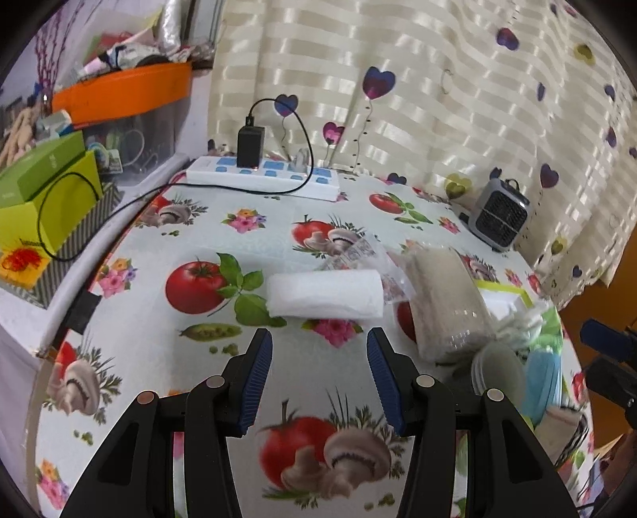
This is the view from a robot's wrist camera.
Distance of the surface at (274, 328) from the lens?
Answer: 0.215 metres
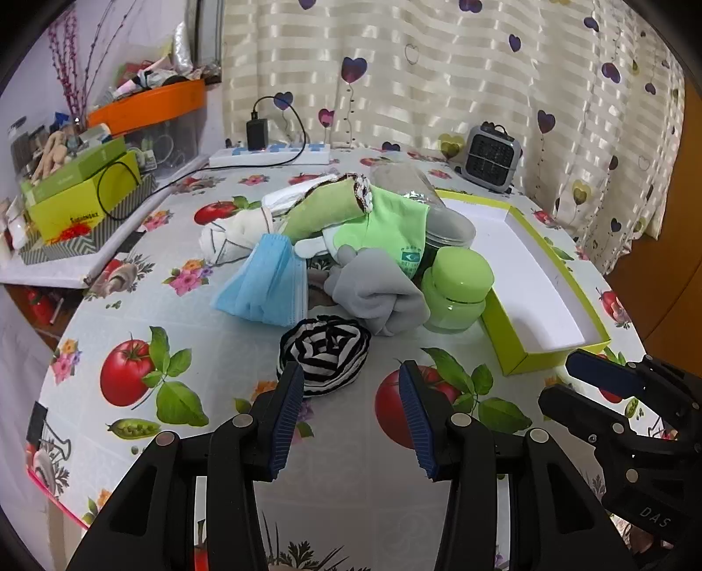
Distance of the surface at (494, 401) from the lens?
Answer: 0.182 metres
